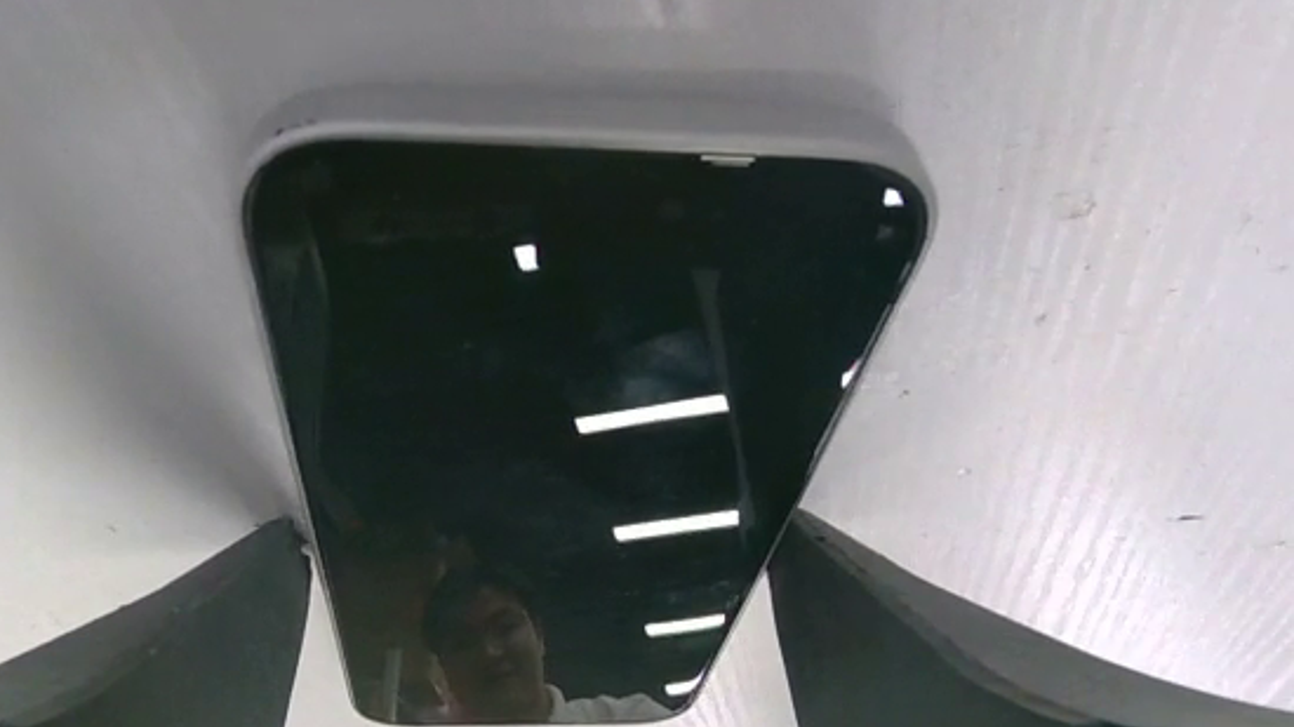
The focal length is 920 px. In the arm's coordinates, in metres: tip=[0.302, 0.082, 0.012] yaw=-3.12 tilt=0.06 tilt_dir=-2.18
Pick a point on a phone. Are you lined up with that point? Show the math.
Phone: at (565, 408)
Spot straight below the gripper: (535, 527)
Gap right in the picture: about 0.004 m
Gap up in the picture: about 0.040 m
Picture right, in the arm's axes = (cos(yaw), sin(yaw)) = (cos(-3.12), sin(-3.12)) = (-1.000, -0.022)
Picture up, in the arm's axes = (-sin(yaw), cos(yaw)) = (0.022, -1.000)
Move = gap right * picture right + gap up * picture up = 0.004 * (-1.000, -0.022) + 0.040 * (0.022, -1.000) = (-0.003, -0.040) m
New position = tip + move = (0.302, 0.082) + (-0.003, -0.040) = (0.299, 0.042) m
Distance to move = sqrt((-0.003)^2 + (-0.040)^2) = 0.040 m
Lined up (within 0.02 m)? 0.040 >= 0.02, so no
